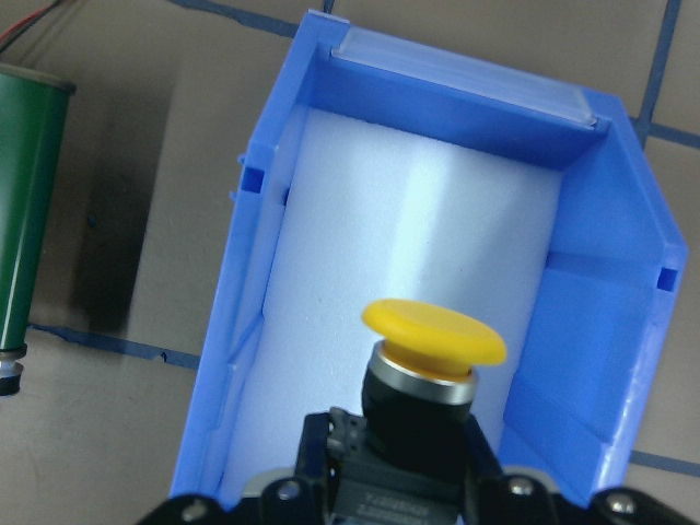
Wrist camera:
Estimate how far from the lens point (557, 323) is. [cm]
31 cm
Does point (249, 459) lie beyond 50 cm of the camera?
No
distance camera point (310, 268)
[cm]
33 cm
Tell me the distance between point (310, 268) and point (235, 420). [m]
0.11 m
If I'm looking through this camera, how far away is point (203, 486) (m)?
0.25 m
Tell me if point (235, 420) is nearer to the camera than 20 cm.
No
